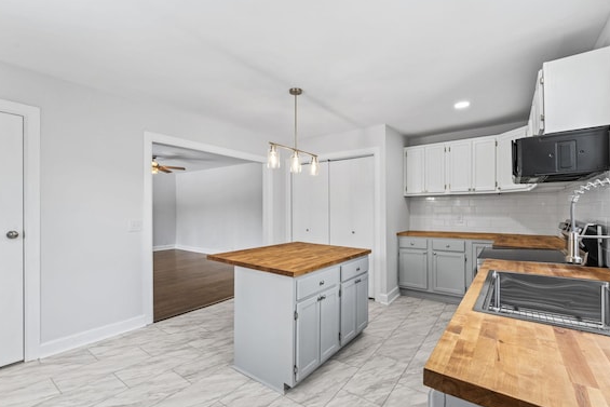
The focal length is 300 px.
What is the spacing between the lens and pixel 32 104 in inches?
101

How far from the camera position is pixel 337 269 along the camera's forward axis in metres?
2.52

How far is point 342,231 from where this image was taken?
4.40 meters

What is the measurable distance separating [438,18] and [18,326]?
3.87 meters

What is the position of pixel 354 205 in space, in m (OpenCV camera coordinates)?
(0.73, 0.03, 4.28)

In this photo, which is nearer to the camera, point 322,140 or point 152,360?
point 152,360

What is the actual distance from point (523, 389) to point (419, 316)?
3.07 meters

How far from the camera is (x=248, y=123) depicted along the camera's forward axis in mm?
4090

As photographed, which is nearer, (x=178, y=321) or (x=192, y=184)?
(x=178, y=321)

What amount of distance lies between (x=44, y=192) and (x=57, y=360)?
1.42 meters

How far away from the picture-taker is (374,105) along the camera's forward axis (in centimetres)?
330

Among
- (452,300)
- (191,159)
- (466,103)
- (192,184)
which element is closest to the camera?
(466,103)

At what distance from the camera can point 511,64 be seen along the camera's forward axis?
2.32 metres

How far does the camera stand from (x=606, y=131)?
66.3 inches

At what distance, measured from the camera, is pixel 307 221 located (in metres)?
4.77

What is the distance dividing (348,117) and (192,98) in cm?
183

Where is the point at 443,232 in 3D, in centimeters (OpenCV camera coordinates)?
(204, 43, 431)

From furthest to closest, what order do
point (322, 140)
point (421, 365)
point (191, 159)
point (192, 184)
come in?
1. point (192, 184)
2. point (191, 159)
3. point (322, 140)
4. point (421, 365)

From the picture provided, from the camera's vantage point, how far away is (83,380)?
2.27 metres

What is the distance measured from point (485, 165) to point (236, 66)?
3.33 metres

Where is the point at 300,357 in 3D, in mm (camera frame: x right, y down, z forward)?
(-28, 1098, 2130)

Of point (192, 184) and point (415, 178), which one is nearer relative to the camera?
point (415, 178)

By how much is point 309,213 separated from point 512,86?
3036 mm
